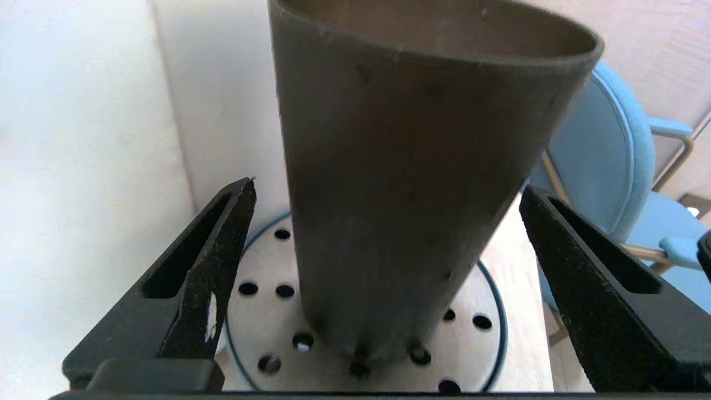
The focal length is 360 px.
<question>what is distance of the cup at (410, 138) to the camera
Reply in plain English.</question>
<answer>Somewhere near 0.072 m.</answer>
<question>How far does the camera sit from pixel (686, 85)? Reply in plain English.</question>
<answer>About 0.926 m.</answer>
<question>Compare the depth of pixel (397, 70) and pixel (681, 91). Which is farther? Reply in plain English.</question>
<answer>Pixel (681, 91) is more distant.</answer>
